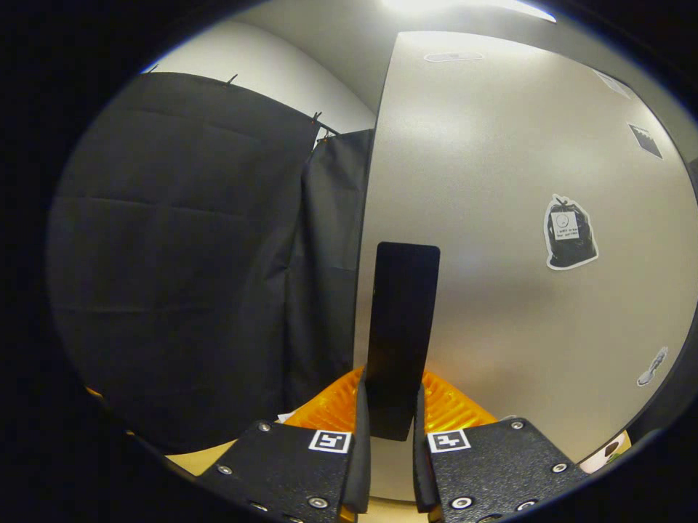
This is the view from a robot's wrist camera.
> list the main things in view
gripper, silvery panel, black strip, stickers, black curtain, ceiling light
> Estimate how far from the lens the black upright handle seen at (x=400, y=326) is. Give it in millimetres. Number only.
113
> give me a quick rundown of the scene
A two-fingered gripper with orange parts is facing a large silvery panel that has a tall black strip and several stickers on it. Dark fabric hangs to the left, with a pale wall and a bright light above.
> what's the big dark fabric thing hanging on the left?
a black curtain
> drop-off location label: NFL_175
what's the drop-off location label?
The drop-off location label is NFL_175.
